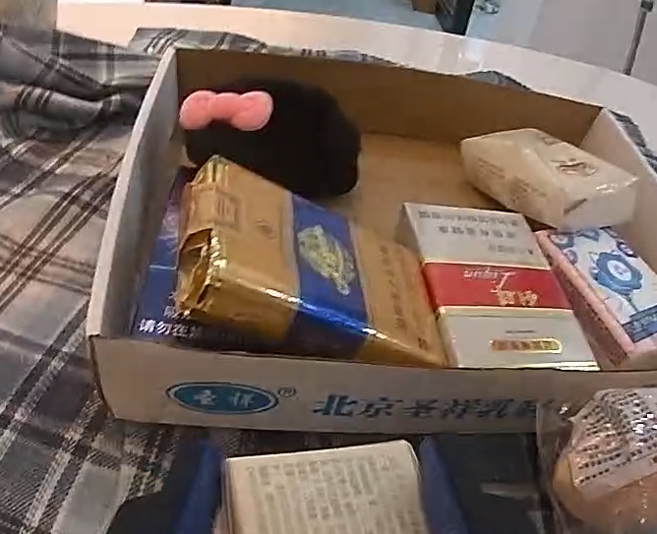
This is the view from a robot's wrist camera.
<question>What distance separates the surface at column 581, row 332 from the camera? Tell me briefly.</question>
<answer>0.204 m, roughly.</answer>
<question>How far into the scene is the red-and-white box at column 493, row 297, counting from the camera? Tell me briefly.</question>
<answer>Maybe 0.208 m.</answer>
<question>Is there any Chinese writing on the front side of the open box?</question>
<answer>Yes, Chinese characters are printed on the front side of the box.</answer>
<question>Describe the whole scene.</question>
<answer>An open box sits on a plaid cloth and holds several packets and small boxes, along with a fuzzy black item with a pink decoration. In front of it, a gripper with blue and black jaws is around a pale box covered in small print. A round, bread-like item in clear printed wrapping lies at the lower right.</answer>
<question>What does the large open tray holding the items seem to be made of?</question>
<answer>It seems to be made of cardboard.</answer>
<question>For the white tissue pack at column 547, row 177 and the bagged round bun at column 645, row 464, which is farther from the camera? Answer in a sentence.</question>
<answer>The white tissue pack is farther.</answer>
